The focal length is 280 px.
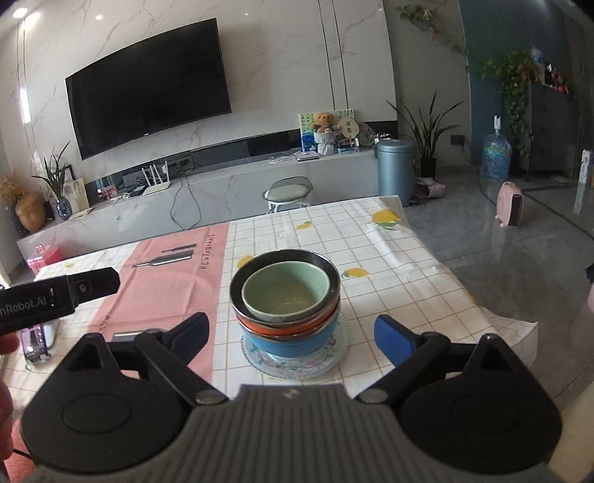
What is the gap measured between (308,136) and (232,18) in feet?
3.259

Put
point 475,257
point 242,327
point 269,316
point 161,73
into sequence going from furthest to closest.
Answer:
point 161,73
point 475,257
point 242,327
point 269,316

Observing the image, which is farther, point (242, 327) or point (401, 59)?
point (401, 59)

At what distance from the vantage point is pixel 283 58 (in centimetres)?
149.4

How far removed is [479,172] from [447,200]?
2.565ft

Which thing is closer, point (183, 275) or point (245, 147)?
point (183, 275)

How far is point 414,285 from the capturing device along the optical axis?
1.394 ft

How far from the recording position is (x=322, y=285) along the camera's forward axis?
0.312m

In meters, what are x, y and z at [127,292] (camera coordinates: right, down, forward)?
(-0.354, 0.089, 0.518)

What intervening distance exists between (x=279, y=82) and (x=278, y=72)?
7.2 centimetres

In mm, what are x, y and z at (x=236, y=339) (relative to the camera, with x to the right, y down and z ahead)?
(-82, 128, 384)

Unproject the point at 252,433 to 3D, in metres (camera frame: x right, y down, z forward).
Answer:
(-0.008, 0.034, 0.044)

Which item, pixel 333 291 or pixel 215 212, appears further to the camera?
pixel 215 212

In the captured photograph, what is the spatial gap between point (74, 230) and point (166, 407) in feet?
7.387

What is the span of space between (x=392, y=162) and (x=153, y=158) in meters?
1.581

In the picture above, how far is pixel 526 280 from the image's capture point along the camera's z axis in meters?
0.870

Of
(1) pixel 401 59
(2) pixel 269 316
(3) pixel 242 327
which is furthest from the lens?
(1) pixel 401 59

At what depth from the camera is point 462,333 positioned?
0.321 meters

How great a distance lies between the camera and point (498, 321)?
1.168ft

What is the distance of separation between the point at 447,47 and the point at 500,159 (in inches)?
39.27

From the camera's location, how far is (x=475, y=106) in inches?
67.26

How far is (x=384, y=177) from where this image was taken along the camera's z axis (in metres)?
1.570

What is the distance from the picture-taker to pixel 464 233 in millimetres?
1256
